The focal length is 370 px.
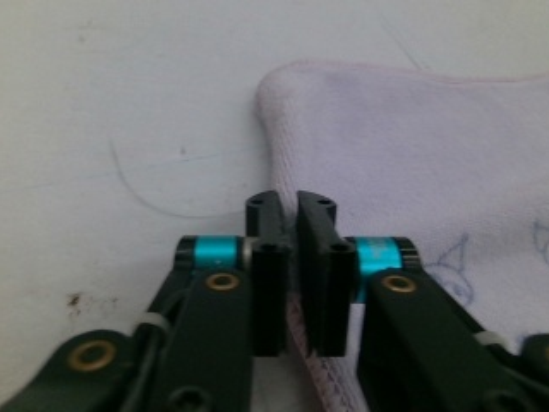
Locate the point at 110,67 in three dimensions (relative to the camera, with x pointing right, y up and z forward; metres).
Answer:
(-0.065, 0.055, 0.144)

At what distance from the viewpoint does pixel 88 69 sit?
0.463ft

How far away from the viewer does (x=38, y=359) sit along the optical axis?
0.09 meters

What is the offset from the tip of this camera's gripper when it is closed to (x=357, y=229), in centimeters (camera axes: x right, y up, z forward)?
(2.3, 0.0, 0.0)

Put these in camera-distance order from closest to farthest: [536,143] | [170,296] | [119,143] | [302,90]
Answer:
1. [170,296]
2. [119,143]
3. [302,90]
4. [536,143]

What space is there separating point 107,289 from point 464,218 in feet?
0.36

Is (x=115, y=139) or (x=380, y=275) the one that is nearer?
(x=380, y=275)

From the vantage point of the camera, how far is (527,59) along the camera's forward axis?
21.1cm

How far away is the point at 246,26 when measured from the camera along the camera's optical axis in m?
0.18

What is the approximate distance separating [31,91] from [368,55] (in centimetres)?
14.7

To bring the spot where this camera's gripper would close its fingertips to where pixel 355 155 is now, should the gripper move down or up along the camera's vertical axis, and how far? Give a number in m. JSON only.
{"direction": "up", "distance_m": 0.026}

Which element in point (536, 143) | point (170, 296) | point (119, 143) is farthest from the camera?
point (536, 143)

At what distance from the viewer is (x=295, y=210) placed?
10.4 centimetres

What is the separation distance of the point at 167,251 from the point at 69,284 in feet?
0.09

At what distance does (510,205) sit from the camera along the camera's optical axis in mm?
135

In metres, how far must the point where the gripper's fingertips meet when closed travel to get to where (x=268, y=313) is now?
0.04

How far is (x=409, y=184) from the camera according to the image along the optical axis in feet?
0.44

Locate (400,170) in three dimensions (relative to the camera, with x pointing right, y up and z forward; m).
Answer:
(0.046, 0.013, 0.139)

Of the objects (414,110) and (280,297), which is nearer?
(280,297)

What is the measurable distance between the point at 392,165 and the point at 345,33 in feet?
0.29

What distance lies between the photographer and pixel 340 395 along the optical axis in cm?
8.1

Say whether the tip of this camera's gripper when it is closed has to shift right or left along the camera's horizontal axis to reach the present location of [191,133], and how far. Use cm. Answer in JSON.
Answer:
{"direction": "left", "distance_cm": 3.3}

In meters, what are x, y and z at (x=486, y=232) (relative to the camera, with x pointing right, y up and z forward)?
(0.068, -0.009, 0.123)

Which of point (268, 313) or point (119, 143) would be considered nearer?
point (268, 313)

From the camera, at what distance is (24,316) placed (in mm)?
90

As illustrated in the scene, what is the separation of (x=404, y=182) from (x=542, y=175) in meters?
0.07
